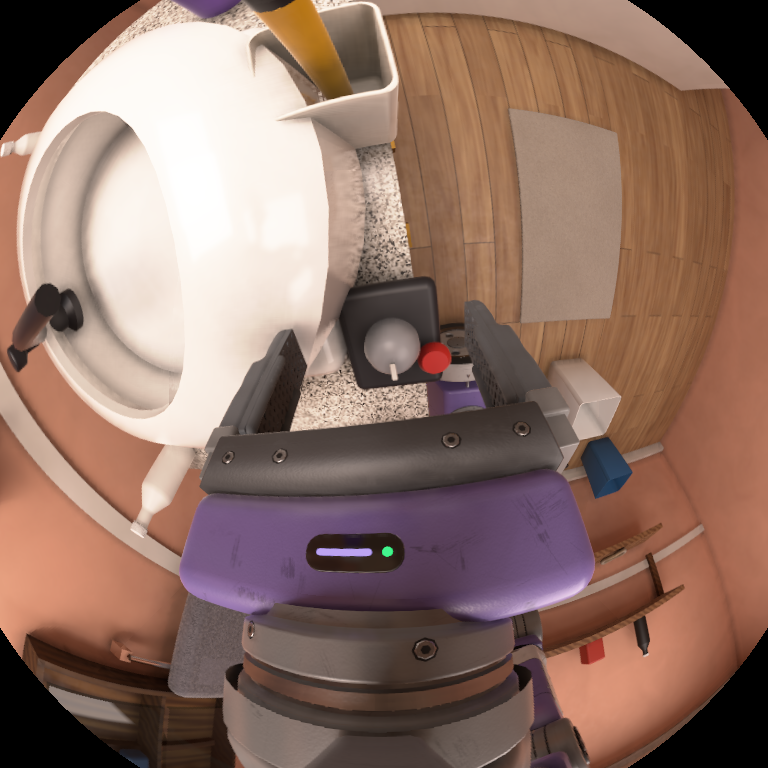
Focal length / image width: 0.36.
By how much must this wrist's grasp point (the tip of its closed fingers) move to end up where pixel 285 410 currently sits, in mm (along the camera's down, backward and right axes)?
(40, 24, -46)

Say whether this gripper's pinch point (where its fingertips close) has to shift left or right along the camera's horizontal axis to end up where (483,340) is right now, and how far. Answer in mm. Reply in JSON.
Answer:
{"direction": "right", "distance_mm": 44}

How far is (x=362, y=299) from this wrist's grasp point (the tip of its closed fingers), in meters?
0.108

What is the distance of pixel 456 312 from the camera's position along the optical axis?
113.0 centimetres

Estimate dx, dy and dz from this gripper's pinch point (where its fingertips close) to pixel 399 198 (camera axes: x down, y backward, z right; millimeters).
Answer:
(-146, -65, 17)

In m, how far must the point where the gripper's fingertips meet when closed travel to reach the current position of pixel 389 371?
0.107

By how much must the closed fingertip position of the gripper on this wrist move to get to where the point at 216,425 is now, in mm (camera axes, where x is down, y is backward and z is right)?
(62, -43, -135)

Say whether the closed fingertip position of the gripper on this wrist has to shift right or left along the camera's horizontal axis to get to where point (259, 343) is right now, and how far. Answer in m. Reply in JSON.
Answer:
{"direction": "left", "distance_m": 0.073}

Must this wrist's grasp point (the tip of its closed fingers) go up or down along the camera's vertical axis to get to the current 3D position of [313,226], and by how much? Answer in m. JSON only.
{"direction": "up", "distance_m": 0.058}

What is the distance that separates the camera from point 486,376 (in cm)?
11.6

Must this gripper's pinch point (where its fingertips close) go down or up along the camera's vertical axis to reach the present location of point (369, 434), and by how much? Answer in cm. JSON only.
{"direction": "down", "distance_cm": 4.0}

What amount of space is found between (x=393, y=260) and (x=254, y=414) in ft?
0.709

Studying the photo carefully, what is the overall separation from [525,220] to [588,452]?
1.717m

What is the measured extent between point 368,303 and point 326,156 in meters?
0.144

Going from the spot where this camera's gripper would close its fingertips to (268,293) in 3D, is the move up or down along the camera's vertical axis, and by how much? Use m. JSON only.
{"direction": "up", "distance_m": 0.022}

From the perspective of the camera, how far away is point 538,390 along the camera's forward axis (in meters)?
0.078

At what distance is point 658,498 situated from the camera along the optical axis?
135.4 cm

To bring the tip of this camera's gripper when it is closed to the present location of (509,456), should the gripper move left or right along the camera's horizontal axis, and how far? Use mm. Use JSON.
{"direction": "right", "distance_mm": 30}

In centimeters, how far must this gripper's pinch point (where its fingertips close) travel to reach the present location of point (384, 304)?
10.7

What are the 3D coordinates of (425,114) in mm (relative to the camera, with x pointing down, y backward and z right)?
(-969, -638, 149)
